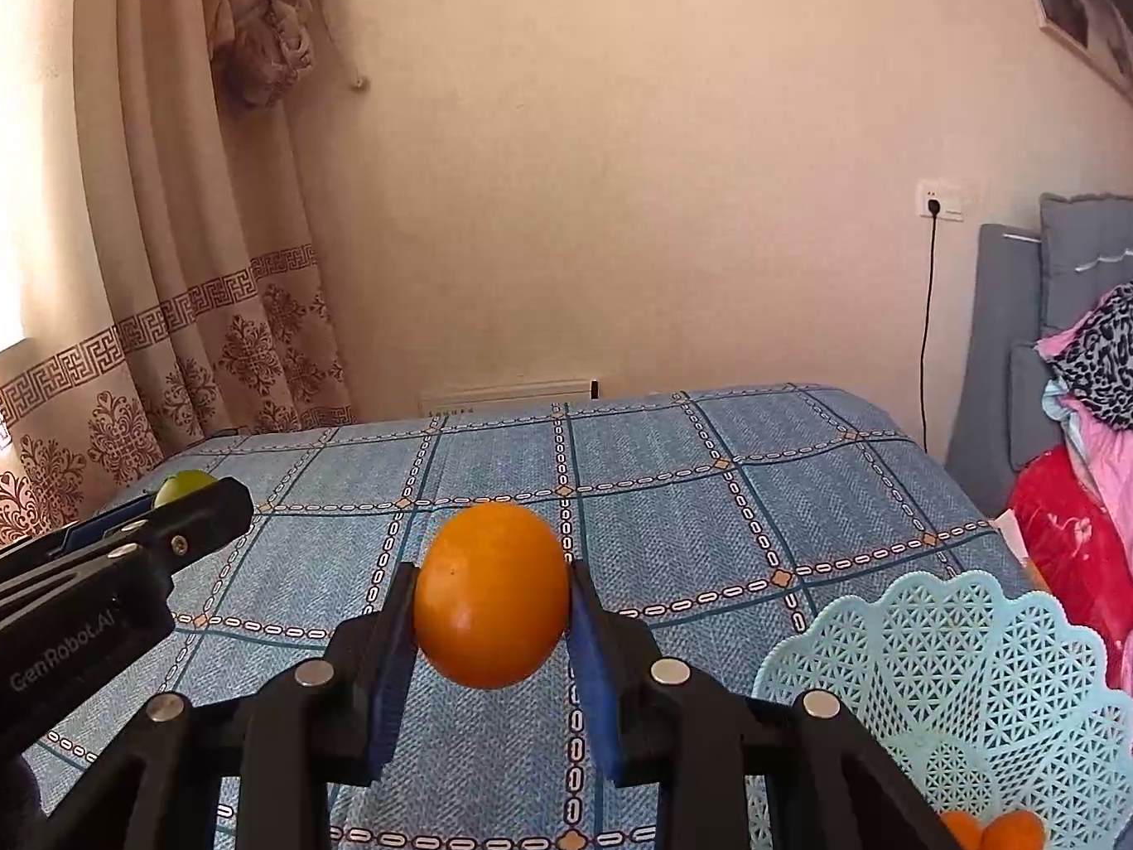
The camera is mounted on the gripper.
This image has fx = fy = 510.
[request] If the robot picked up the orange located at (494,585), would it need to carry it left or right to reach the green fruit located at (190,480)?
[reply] left
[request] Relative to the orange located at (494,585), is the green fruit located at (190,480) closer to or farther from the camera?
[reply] farther
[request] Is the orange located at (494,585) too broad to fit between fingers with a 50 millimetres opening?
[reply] no
